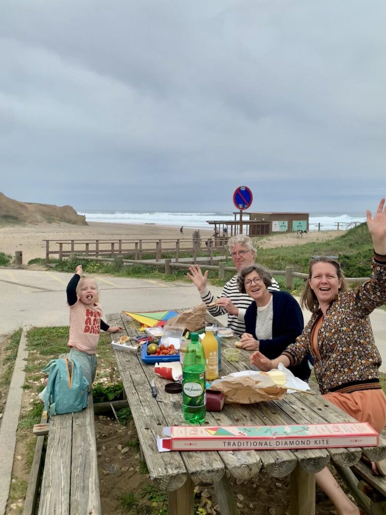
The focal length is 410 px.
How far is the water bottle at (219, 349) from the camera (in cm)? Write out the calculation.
Edges: (215, 326), (221, 371)
Physical span across the line of sight: about 29.5 cm
Span in the image = sqrt((221 - 215)^2 + (371 - 326)^2) = 45 px
Distance from the camera = focal length * physical span / span in the image = 410 * 29.5 / 45 = 268.8 cm
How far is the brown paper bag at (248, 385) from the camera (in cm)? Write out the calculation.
Edges: (210, 389), (285, 387)
Physical span across the line of sight: about 38.2 cm
Span in the image = sqrt((285 - 210)^2 + (389 - 387)^2) = 75 px
Distance from the camera = focal length * physical span / span in the image = 410 * 38.2 / 75 = 208.8 cm
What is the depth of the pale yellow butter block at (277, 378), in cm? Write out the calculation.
Edges: (270, 370), (284, 385)
Physical span across the line of sight: about 12.0 cm
Span in the image = sqrt((284 - 270)^2 + (385 - 370)^2) = 21 px
Distance from the camera = focal length * physical span / span in the image = 410 * 12.0 / 21 = 234.3 cm
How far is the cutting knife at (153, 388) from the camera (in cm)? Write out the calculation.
Edges: (152, 379), (155, 397)
Physical span across the line of sight: about 10.5 cm
Span in the image = sqrt((155 - 152)^2 + (397 - 379)^2) = 18 px
Distance from the camera = focal length * physical span / span in the image = 410 * 10.5 / 18 = 239.2 cm
